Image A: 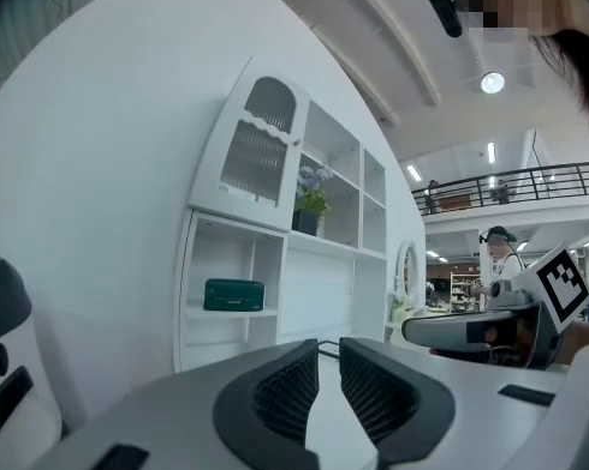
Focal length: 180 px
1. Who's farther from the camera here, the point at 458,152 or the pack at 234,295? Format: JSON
{"answer": "point at 458,152"}
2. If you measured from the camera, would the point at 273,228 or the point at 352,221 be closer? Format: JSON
{"answer": "point at 273,228"}
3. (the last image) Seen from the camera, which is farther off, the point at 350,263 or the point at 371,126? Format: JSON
{"answer": "point at 371,126"}
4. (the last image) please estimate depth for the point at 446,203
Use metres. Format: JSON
{"answer_m": 3.5}
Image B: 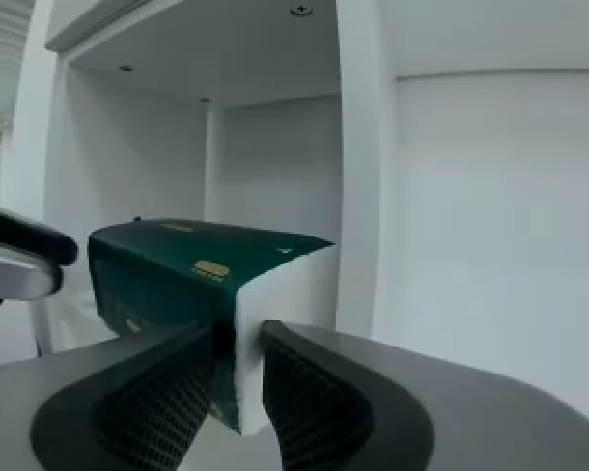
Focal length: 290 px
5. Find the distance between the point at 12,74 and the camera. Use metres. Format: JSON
{"answer_m": 2.2}
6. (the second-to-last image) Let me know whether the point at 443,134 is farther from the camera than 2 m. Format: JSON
{"answer": true}
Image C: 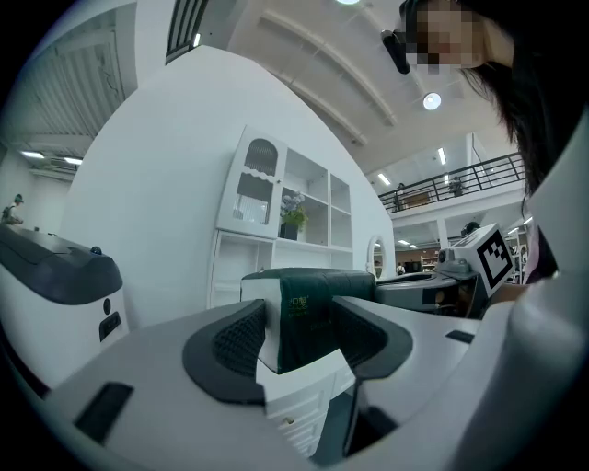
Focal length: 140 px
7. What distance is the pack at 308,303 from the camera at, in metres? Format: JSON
{"answer_m": 0.1}
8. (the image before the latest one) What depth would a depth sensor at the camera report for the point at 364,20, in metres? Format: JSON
{"answer_m": 0.1}
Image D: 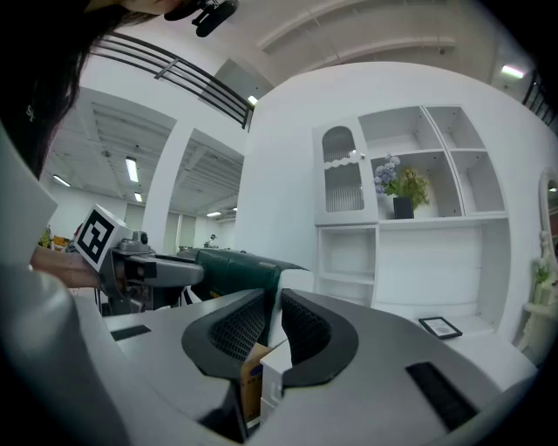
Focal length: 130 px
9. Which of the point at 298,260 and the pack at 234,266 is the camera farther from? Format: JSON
{"answer": "point at 298,260"}
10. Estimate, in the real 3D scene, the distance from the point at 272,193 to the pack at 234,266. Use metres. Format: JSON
{"answer_m": 1.2}
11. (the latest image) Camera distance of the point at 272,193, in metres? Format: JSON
{"answer_m": 1.2}
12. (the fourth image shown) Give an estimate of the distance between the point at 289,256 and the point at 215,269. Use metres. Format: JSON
{"answer_m": 0.9}
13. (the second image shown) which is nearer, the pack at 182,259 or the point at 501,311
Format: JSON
{"answer": "pack at 182,259"}
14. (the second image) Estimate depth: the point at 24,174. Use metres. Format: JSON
{"answer_m": 0.8}
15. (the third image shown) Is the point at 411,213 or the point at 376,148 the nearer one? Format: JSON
{"answer": "point at 411,213"}
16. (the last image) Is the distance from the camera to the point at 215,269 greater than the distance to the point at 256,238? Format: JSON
{"answer": false}
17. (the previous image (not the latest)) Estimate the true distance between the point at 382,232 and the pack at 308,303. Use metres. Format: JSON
{"answer_m": 2.4}
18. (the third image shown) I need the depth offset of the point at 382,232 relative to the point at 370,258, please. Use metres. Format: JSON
{"answer_m": 0.4}
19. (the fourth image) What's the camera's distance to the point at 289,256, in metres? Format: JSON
{"answer_m": 1.0}
